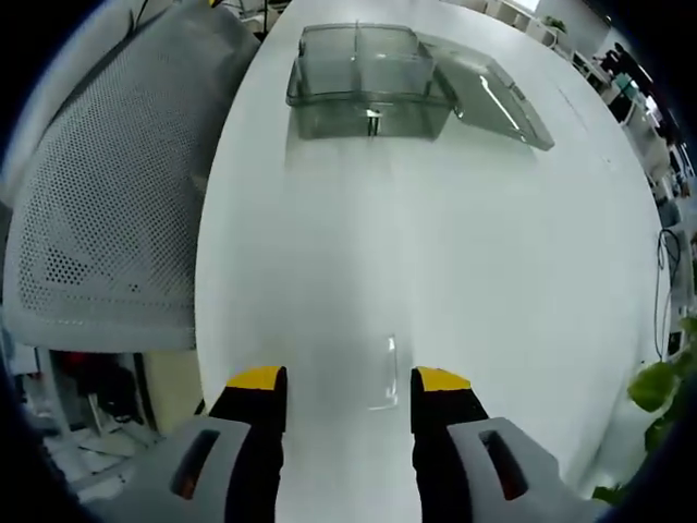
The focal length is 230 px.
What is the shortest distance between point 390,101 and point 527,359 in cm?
20.5

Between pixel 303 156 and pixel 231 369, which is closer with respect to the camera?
pixel 231 369

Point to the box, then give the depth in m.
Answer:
[371, 82], 0.174 m

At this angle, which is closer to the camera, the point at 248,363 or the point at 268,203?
the point at 248,363

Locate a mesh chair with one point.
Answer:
(109, 186)

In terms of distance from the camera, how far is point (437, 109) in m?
0.121

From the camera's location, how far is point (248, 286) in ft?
0.454

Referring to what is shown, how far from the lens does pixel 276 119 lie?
0.166 m

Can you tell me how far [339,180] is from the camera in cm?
15.2

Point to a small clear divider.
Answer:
[384,376]

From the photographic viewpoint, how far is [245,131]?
0.540 ft

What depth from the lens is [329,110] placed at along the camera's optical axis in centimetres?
12.7

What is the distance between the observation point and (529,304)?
0.132 metres

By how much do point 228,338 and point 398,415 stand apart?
120mm

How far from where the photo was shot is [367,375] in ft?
0.416

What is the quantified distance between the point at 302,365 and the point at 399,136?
0.178 m

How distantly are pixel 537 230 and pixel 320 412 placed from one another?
0.701 ft

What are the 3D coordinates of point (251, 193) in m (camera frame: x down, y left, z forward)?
(-0.053, 0.072, 0.151)

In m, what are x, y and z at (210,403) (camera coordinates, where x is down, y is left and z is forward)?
(0.098, 0.099, 0.121)

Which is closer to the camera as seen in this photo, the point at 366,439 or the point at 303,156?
the point at 366,439
